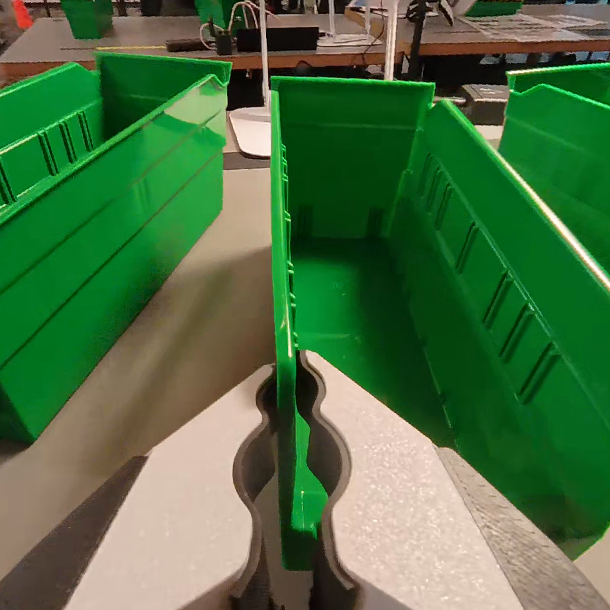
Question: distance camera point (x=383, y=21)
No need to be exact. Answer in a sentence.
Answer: I'd say 202 centimetres.

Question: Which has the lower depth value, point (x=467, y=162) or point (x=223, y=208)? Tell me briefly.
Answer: point (x=467, y=162)

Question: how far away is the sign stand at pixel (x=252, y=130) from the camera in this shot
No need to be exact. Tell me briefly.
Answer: About 59 centimetres from the camera.

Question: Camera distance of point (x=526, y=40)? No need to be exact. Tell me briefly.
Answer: 182 centimetres from the camera.

